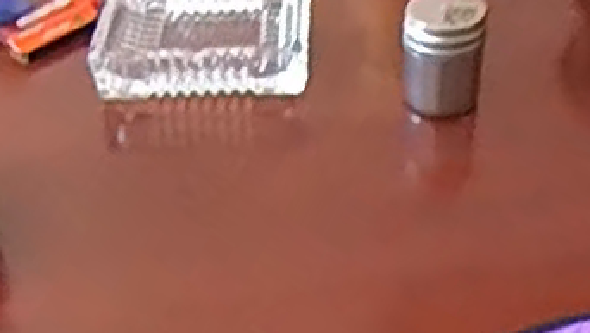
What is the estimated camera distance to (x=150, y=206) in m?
0.731

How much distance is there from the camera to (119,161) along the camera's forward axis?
2.437 ft

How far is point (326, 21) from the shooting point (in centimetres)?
87.7

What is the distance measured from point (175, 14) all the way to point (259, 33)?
0.074 m

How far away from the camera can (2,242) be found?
619 mm

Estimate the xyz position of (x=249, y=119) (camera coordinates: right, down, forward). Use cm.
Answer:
(-3.2, -3.2, 72.6)

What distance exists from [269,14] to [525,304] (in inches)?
12.43

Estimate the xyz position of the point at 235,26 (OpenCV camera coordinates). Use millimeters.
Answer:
(-45, -103, 782)

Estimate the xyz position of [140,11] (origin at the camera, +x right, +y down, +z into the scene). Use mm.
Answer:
(-119, -118, 803)

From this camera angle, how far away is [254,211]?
742mm

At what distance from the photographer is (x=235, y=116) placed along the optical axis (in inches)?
28.54

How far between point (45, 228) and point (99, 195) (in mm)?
63

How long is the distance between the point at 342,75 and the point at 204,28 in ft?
0.490

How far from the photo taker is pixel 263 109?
72.5 centimetres

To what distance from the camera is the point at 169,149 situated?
2.421ft

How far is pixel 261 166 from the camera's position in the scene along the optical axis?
2.419 ft

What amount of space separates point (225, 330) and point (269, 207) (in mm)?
182
